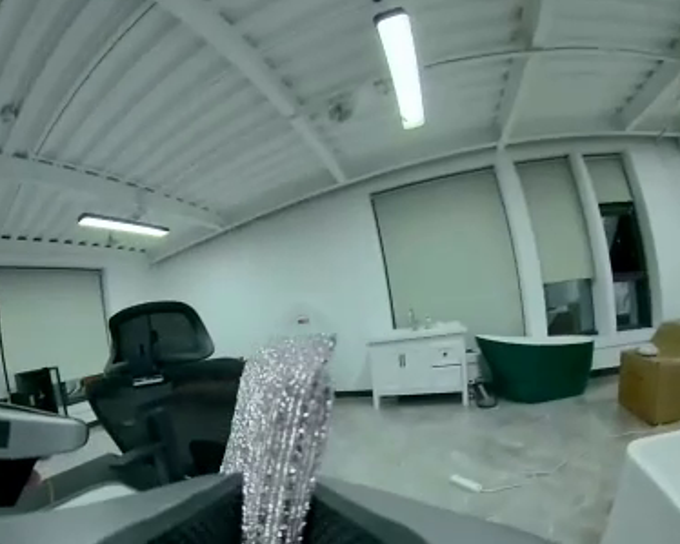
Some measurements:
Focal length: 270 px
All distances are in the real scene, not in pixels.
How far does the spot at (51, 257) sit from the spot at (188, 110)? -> 3.20m
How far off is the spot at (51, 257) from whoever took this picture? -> 2.74m
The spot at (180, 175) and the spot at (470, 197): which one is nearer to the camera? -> The spot at (180, 175)
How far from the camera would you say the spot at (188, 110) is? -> 1.97m
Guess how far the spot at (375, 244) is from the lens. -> 3.58m
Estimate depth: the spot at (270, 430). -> 0.06m
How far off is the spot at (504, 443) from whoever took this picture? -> 1.70m
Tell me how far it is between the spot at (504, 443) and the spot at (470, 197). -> 2.77m
